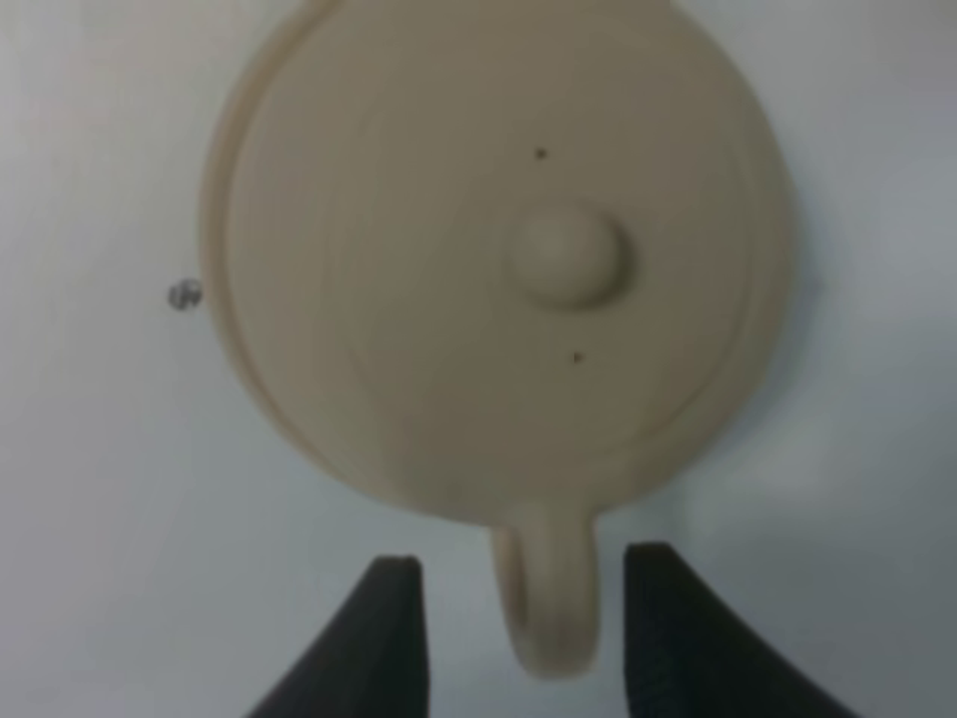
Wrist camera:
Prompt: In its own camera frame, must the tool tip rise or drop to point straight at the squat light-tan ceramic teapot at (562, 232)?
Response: up

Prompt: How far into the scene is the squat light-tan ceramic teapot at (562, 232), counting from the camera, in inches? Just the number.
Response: 6.1

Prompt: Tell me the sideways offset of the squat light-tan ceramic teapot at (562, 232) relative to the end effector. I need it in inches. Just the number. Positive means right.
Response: 0.4

